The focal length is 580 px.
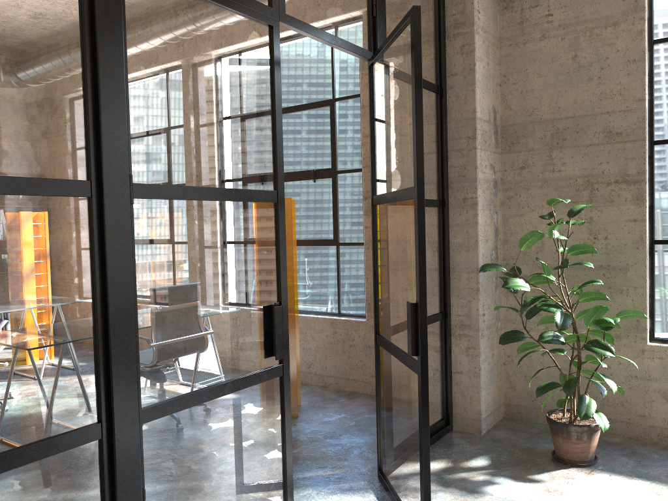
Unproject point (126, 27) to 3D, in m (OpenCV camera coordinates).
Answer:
(-0.68, -0.73, 1.90)

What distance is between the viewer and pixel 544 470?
329 cm

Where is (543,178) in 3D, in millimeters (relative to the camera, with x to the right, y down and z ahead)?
(1436, -495, 3974)

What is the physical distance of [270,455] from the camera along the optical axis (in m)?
2.48

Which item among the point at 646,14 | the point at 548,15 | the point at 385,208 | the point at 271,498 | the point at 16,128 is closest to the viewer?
the point at 16,128

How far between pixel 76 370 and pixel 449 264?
2.68 metres

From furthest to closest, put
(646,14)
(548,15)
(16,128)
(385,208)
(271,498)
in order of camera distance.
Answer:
(548,15) → (646,14) → (385,208) → (271,498) → (16,128)

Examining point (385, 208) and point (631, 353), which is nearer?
point (385, 208)

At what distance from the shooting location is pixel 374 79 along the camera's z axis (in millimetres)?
3061

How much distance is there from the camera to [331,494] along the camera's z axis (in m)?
3.06

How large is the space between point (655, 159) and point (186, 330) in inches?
122

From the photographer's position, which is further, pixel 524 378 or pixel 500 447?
pixel 524 378

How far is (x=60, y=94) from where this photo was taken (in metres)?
1.71

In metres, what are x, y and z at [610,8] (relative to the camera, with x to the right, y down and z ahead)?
(1.76, -1.54, 3.68)

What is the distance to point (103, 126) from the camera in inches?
70.5

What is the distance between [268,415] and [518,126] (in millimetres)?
2730

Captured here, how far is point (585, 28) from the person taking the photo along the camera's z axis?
3771 millimetres

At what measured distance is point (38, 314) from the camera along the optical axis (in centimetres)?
166

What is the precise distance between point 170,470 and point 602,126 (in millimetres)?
3276

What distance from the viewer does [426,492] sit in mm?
2446

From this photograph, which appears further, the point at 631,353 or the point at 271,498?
the point at 631,353

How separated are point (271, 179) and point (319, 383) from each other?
307cm

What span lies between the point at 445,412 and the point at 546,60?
2.48 meters
